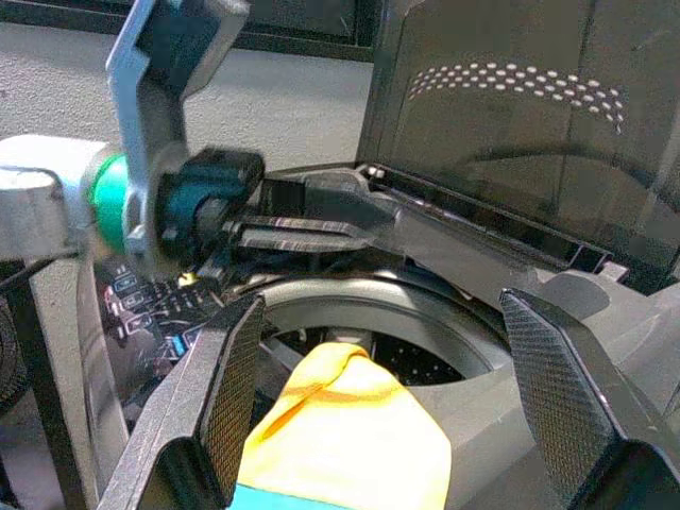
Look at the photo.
The direct distance between the point at (512,313) and the yellow cloth located at (340,425) works out to 11.9 cm.
The direct distance between the point at (551,194) and the point at (405,158) works out to 22.0 cm.
The direct distance between the point at (364,36) and the point at (146,363) works out to 65.9 cm.
The direct distance between the point at (204,162) and the point at (583,128) works out to 35.3 cm.
Depth-wise, of the point at (146,363) and the yellow cloth located at (340,425), the nearer is the yellow cloth located at (340,425).
Along the camera's viewing axis, the point at (364,36) is 74.8 cm out.
